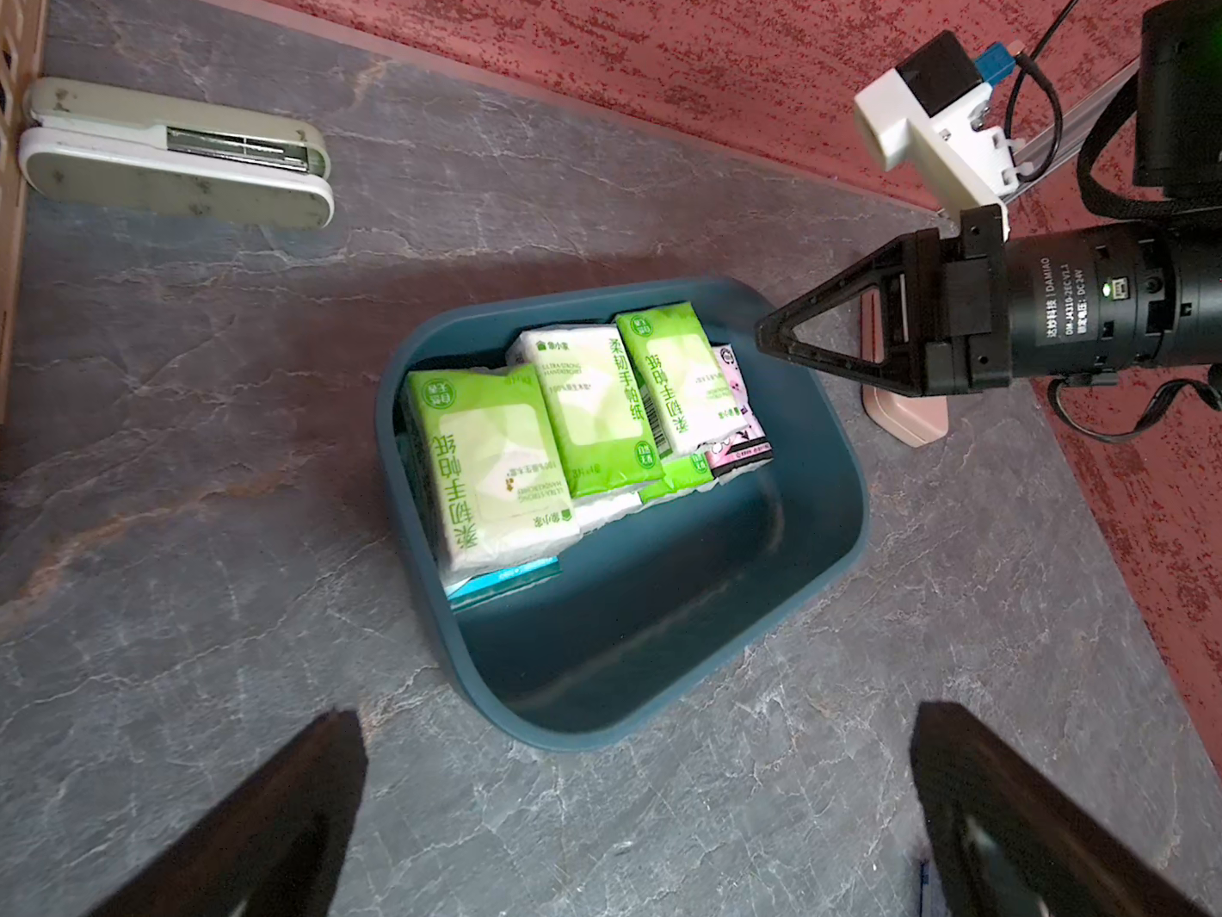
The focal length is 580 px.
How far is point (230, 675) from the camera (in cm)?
20.6
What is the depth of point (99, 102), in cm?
23.0
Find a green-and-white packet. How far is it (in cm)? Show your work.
Location: (694, 416)
Edge pixels: (659, 307), (705, 447)
Size in pixels = √((705 - 659)² + (447 - 307)²) = 147 px
Actual size ≈ 7.3 cm
Depth = focal length × actual size / size in pixels = 580 × 7.3 / 147 = 28.8 cm
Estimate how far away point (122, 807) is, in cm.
18.0
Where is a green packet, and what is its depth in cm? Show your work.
Location: (597, 412)
Edge pixels: (557, 326), (613, 492)
Size in pixels = √((613 - 557)² + (492 - 326)²) = 175 px
Actual size ≈ 7.6 cm
Depth = focal length × actual size / size in pixels = 580 × 7.6 / 175 = 25.2 cm
